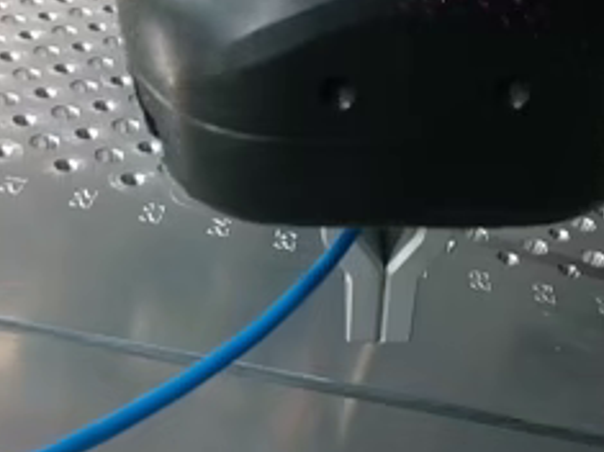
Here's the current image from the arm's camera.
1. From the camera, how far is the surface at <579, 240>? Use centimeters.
26
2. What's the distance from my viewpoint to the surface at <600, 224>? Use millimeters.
272
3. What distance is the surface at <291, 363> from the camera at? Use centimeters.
19
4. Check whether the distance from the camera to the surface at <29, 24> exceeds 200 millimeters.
yes
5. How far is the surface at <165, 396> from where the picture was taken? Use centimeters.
17
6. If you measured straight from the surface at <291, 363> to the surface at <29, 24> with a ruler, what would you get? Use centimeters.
20
